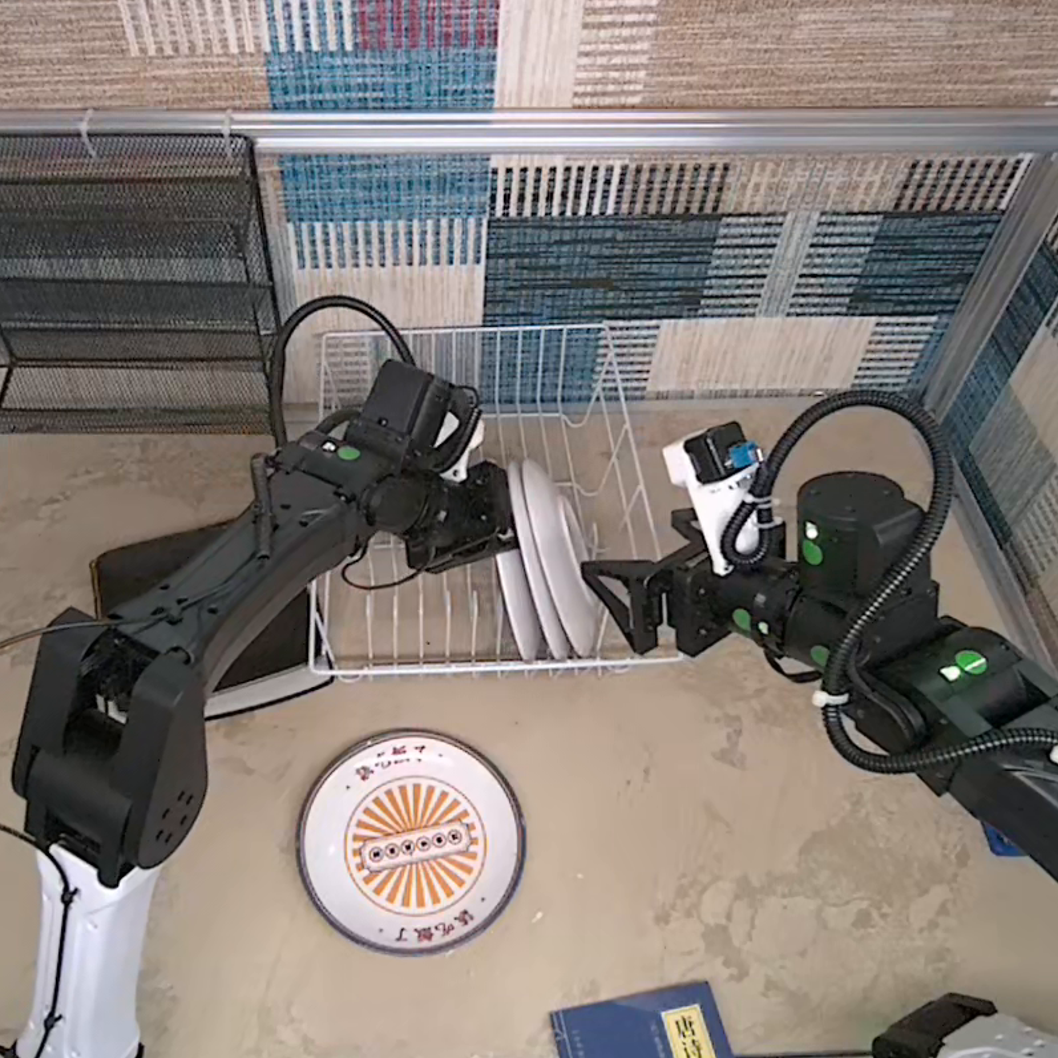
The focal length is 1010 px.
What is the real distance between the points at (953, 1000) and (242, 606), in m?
0.560
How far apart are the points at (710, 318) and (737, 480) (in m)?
0.598
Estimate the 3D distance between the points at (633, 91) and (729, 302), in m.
0.299
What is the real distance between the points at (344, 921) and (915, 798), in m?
0.527
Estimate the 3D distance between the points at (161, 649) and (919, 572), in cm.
41.7
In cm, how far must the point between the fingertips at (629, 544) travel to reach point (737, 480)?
13.5
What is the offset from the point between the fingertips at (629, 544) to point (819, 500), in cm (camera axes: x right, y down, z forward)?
7.0, -3.1, -18.1
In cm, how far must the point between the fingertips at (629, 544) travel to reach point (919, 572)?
23.2
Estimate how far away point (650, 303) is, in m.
1.160
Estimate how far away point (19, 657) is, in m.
1.024
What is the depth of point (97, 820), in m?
0.538
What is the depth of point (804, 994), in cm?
81.5
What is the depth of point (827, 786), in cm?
92.6
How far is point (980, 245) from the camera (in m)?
1.100
